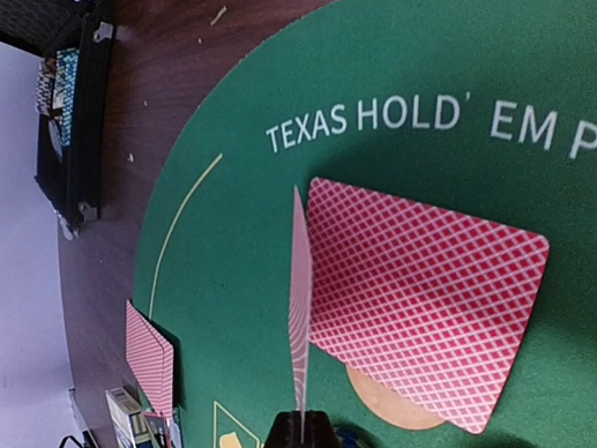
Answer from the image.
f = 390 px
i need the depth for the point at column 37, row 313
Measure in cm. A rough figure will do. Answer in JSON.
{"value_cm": 62}
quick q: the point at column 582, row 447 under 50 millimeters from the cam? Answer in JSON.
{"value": false}
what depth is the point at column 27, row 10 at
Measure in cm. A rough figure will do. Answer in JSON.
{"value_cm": 34}
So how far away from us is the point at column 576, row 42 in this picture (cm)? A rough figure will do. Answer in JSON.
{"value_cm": 8}
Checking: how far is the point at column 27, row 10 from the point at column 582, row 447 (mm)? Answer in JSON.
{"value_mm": 574}
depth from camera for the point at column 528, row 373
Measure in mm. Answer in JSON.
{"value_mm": 94}
